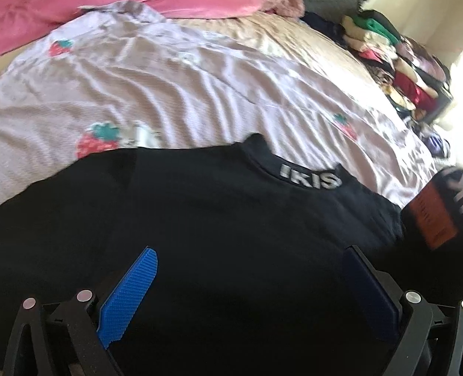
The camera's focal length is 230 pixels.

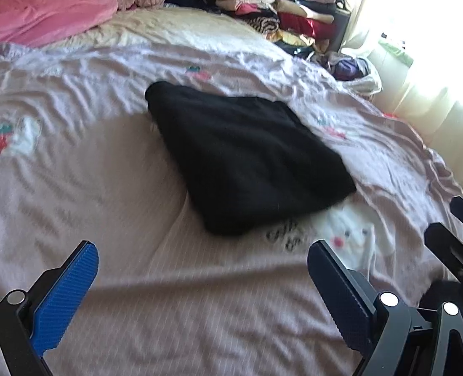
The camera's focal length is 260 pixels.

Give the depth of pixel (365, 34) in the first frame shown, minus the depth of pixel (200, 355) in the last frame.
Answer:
95.3 centimetres
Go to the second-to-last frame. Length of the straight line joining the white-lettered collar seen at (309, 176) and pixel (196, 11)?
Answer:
66.5 centimetres
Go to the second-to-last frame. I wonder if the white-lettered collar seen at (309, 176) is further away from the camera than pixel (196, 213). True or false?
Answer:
true
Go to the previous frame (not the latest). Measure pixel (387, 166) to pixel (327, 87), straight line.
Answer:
22.9 centimetres
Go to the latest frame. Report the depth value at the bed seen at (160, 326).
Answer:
16.9 centimetres
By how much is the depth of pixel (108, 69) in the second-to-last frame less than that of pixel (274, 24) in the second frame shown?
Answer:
121.2 centimetres
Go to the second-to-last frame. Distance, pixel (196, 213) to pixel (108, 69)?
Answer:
25.3 centimetres
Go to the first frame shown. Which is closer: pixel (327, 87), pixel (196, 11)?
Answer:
pixel (327, 87)
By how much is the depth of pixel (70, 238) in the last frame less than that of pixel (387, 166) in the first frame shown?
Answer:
16.5 centimetres
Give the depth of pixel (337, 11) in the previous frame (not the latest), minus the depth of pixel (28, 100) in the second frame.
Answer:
97.8 centimetres
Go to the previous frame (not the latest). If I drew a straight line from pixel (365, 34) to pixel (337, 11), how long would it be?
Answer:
39.4 centimetres
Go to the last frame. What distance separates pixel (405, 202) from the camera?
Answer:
34.8 centimetres
